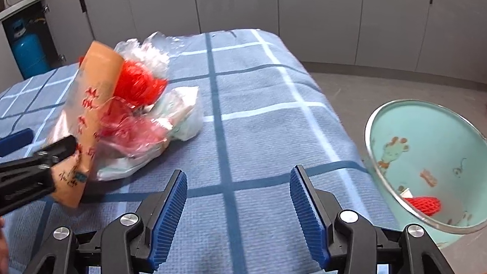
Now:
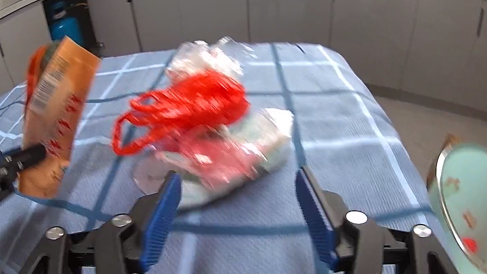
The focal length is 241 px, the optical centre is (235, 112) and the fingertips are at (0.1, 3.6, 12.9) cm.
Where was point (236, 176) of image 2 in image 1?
[153, 147]
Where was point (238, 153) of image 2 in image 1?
[153, 128]
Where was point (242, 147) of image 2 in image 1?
[156, 123]
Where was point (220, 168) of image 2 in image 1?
[137, 141]
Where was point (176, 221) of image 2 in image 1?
[111, 192]
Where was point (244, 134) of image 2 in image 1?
[158, 111]
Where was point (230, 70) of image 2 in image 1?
[157, 61]
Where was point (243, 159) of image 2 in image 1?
[158, 132]
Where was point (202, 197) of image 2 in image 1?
[128, 169]
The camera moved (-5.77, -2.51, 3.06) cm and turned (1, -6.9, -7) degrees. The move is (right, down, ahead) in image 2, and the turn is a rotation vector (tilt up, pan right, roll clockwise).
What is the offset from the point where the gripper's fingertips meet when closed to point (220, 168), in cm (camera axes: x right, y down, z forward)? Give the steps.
Same point in image 1: (137, 141)
Lens distortion: too large to triangulate
Depth by eye: about 19.4 cm
Right of the camera = (x - centre x) * depth / focal length = (220 - 235) * 19.4 / 241 = -1.2 cm
Down from the camera = (y - centre y) * depth / focal length = (168 - 112) * 19.4 / 241 = 4.5 cm
Offset = (right, down, depth) - fingertips = (-1.2, 4.5, 19.4) - (0.1, 3.6, 12.9) = (-1.3, 0.9, 6.5) cm
Is that point where the fingertips would close? no
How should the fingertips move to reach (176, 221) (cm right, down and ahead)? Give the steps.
Same point in image 1: (111, 192)
Lens distortion: large, but it mostly cancels out here
Without the rotation = (111, 192) rotated by (-1, 6.9, 7) degrees = (137, 179)
Disparity in y = 179 - 221 = -42 px
Pixels from centre = 179 - 112 = 67 px
Depth = (focal length * move down - pixels from centre * move ahead) / disparity = (241 * (-2.51) - 67 * 3.06) / (-42) = (-604.91 - 205.02) / (-42) = -809.93 / (-42) = 19.3 cm
Right of the camera: about -5.2 cm
Down from the camera: about 9.6 cm
Offset = (right, down, depth) - fingertips = (-5.2, 9.6, 19.3) - (0.1, 3.6, 12.9) = (-5.3, 6.0, 6.4) cm
Is that point where the fingertips would close? no
